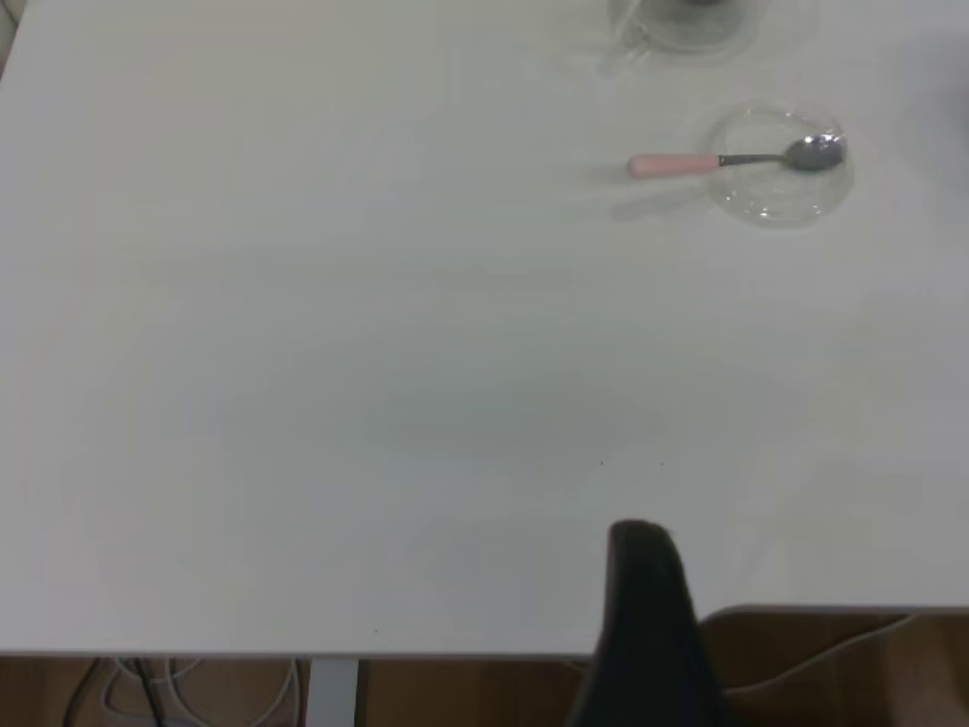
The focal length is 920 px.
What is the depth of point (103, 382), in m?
0.513
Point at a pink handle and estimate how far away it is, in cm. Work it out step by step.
Location: (647, 165)
Opposite edges: (627, 166), (718, 166)
Size in pixels = 718 - 627 = 91 px
True size ≈ 5.6 cm
Depth = focal length * true size / size in pixels = 920 * 5.6 / 91 = 56.6 cm
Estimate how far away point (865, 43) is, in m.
0.616
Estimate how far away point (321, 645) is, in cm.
45.5
